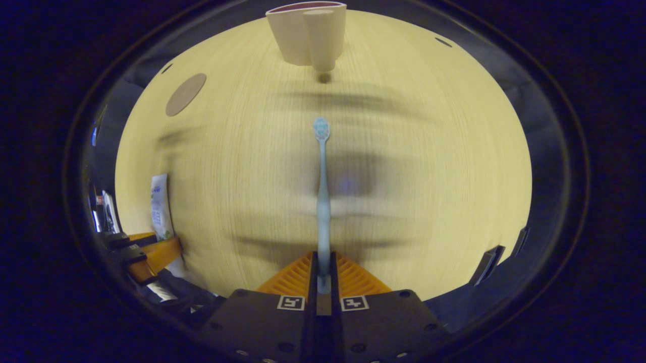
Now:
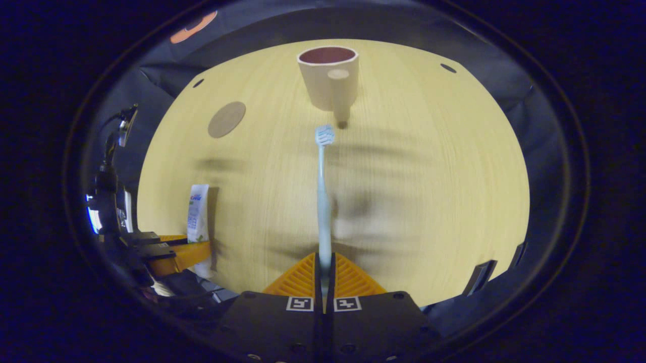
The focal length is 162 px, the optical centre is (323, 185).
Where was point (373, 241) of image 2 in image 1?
[372, 230]
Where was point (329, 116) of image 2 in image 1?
[306, 70]
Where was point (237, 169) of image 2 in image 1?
[193, 146]
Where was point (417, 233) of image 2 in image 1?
[427, 216]
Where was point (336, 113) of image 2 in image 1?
[316, 65]
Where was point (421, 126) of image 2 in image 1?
[422, 86]
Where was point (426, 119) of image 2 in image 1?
[427, 80]
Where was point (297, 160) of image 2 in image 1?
[263, 124]
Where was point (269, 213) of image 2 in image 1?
[232, 199]
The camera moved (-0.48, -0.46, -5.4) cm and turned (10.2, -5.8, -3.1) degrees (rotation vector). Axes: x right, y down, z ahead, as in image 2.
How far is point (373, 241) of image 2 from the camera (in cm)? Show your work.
Same point in image 1: (372, 230)
Lens distortion: too large to triangulate
Estimated depth ≈ 17.0 cm
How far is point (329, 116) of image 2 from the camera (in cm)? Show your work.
Same point in image 1: (306, 70)
Lens distortion: too large to triangulate
Estimated depth ≈ 21.0 cm
